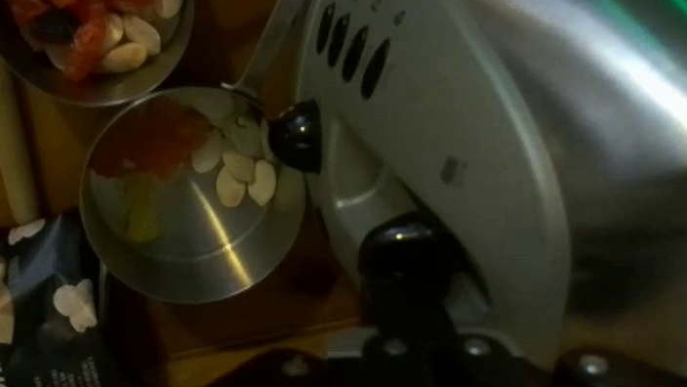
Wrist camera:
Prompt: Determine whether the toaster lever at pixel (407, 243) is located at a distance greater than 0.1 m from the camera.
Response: yes

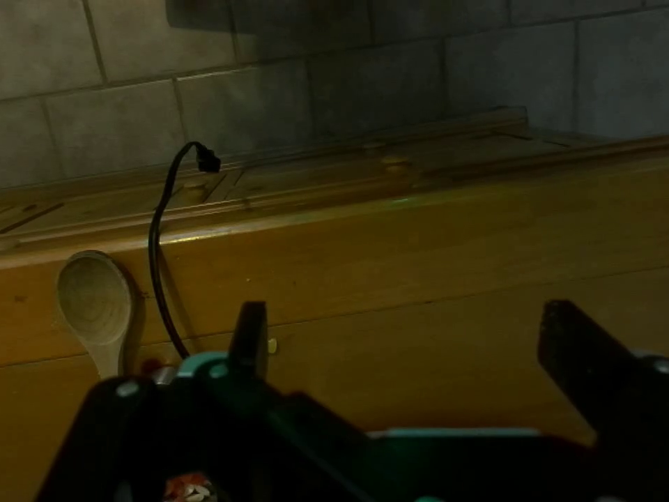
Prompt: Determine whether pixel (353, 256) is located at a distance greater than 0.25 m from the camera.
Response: yes

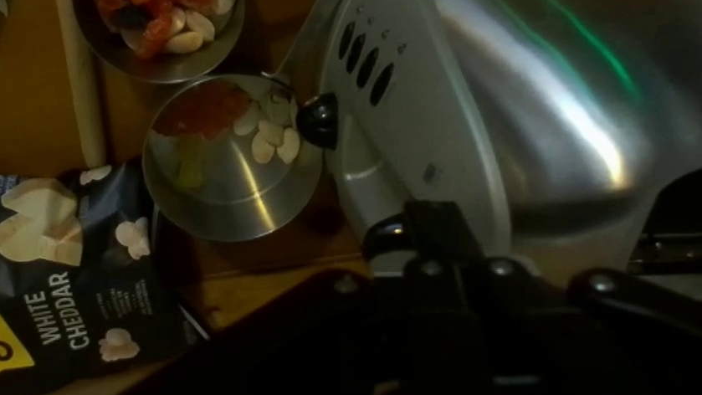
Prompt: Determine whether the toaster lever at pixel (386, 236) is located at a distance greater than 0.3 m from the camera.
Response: no

